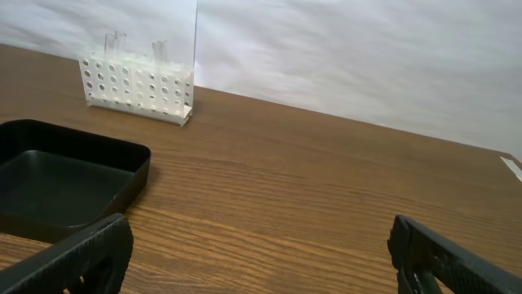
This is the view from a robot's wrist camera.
[request] The gripper must shift which way to line up with the black tray near (x=75, y=171), left or right?
[reply] left
[request] Along the direction of approach, how far does the black tray near (x=75, y=171) lie ahead of the tips in inches?
[reply] about 8.0 inches
